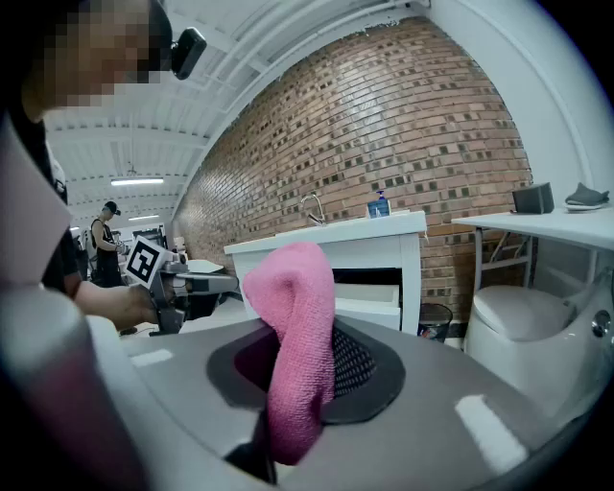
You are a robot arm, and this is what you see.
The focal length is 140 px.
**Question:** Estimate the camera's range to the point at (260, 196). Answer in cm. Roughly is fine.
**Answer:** approx. 134 centimetres

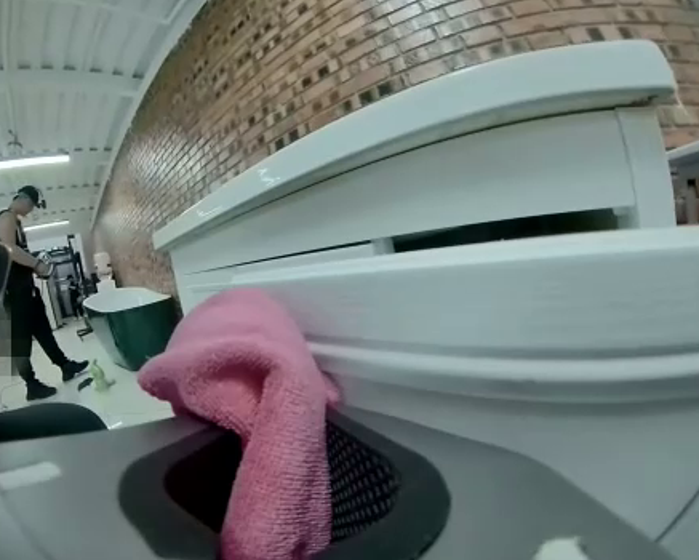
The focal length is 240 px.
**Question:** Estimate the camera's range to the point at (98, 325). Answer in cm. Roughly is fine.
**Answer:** approx. 129 centimetres

